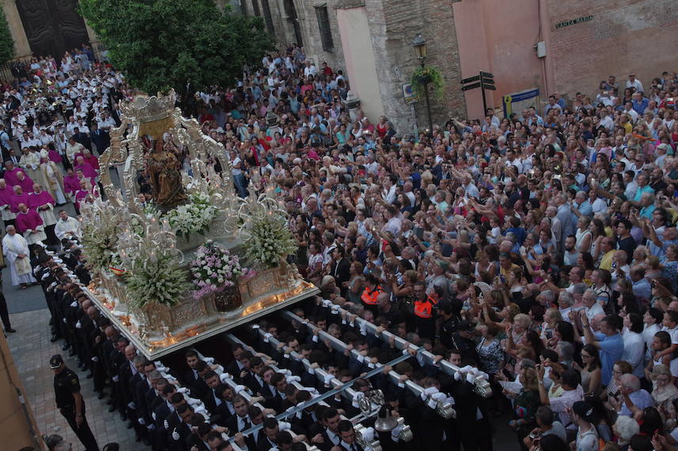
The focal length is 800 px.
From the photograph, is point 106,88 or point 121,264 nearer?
point 121,264

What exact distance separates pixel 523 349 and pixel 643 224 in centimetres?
287

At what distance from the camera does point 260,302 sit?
40.8 ft

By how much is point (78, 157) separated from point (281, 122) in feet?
18.9

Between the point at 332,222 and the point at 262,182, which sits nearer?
the point at 332,222

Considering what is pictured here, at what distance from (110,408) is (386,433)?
5.89 m

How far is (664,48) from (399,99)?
764cm

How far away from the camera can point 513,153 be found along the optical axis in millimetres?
14786

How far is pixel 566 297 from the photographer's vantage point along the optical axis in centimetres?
919

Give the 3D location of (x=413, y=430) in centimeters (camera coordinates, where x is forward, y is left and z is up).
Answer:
(878, -82, -226)

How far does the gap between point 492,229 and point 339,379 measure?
12.3ft

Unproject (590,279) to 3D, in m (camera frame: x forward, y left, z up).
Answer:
(9.75, -3.07, -0.66)

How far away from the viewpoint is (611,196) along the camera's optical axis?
12023mm

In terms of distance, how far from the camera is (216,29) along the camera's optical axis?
979 inches

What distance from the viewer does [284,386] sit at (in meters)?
9.57

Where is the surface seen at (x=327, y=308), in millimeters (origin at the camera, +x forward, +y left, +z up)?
(11672, 167, -1222)

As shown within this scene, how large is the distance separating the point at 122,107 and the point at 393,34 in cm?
967

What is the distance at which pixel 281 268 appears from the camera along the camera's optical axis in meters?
12.7

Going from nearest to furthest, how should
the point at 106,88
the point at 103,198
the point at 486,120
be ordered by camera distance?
the point at 486,120 < the point at 103,198 < the point at 106,88

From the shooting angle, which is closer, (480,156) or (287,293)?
(287,293)

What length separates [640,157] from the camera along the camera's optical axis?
42.1ft

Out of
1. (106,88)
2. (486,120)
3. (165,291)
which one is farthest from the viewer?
(106,88)

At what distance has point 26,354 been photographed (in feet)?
49.1
